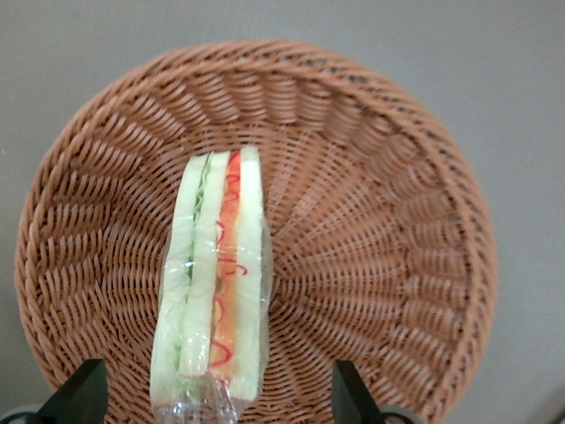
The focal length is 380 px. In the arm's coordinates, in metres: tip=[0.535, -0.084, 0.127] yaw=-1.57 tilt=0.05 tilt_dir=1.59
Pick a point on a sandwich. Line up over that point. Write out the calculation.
Sandwich: at (212, 288)
Spot straight below the gripper: (223, 363)
Offset right in the image ≈ -0.007 m
Offset up in the image ≈ 0.028 m
Image right, in the arm's axes = (cos(yaw), sin(yaw)) = (cos(-1.57), sin(-1.57)) = (0.001, -1.000)
Image up, in the arm's axes = (-sin(yaw), cos(yaw)) = (1.000, 0.001)
Move = offset right × image right + offset up × image up = -0.007 × (0.001, -1.000) + 0.028 × (1.000, 0.001) = (0.028, 0.007) m
Goal = tip + move = (0.535, -0.084) + (0.028, 0.007) = (0.563, -0.077) m
Distance to move = √(0.028² + 0.007²) = 0.029 m
Lined up already (within 0.02 m)? 0.029 ≥ 0.02, so no
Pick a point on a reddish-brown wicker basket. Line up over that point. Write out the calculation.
Reddish-brown wicker basket: at (377, 248)
Spot straight below the gripper: (223, 363)
Offset right in the image ≈ 0.094 m
Offset up in the image ≈ 0.030 m
Image right, in the arm's axes = (cos(yaw), sin(yaw)) = (cos(-1.57), sin(-1.57)) = (0.001, -1.000)
Image up, in the arm's axes = (-sin(yaw), cos(yaw)) = (1.000, 0.001)
Move = offset right × image right + offset up × image up = 0.094 × (0.001, -1.000) + 0.030 × (1.000, 0.001) = (0.030, -0.094) m
Goal = tip + move = (0.535, -0.084) + (0.030, -0.094) = (0.565, -0.178) m
Distance to move = √(0.030² + (-0.094)²) = 0.099 m
Lined up already (within 0.02 m)? 0.099 ≥ 0.02, so no
